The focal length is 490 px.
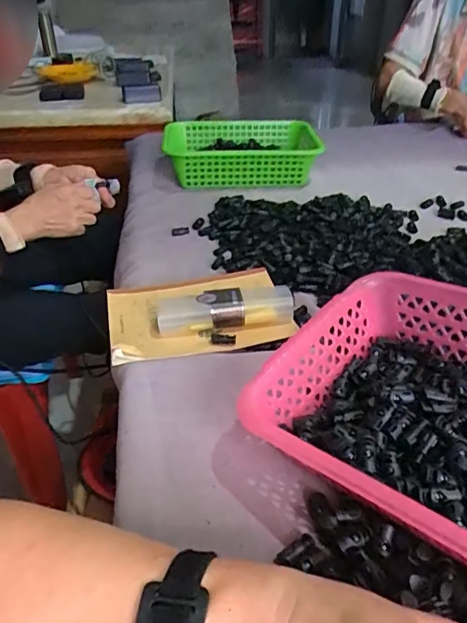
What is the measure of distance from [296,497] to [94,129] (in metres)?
1.570

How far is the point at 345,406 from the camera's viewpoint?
41.3 cm

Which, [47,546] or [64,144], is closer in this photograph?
[47,546]

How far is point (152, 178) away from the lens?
949mm

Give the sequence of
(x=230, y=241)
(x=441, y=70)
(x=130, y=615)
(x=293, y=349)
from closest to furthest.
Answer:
(x=130, y=615) → (x=293, y=349) → (x=230, y=241) → (x=441, y=70)

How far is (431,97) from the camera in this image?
4.016 ft

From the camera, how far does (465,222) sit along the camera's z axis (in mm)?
832

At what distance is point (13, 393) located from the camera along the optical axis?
2.572 feet

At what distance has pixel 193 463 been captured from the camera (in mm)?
413

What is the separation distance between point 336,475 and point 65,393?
103.7 cm

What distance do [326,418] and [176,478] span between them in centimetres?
13.3

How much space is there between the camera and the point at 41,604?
0.878ft

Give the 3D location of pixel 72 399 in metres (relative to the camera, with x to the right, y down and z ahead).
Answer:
(-0.396, 0.216, 1.212)

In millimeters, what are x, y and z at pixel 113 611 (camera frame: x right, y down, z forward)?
(-64, 159, 262)

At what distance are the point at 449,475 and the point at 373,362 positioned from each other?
13.7cm

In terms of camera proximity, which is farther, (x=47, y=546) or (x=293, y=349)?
(x=293, y=349)

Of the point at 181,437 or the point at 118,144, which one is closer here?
the point at 181,437

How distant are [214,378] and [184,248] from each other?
32.0cm

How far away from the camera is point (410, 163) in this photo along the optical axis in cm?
115.2

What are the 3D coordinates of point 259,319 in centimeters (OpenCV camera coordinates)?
(2.9, 0.9, 56.7)

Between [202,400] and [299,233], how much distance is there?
1.101 feet

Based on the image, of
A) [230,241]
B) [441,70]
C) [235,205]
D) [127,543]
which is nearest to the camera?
[127,543]

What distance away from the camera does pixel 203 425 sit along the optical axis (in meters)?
0.445
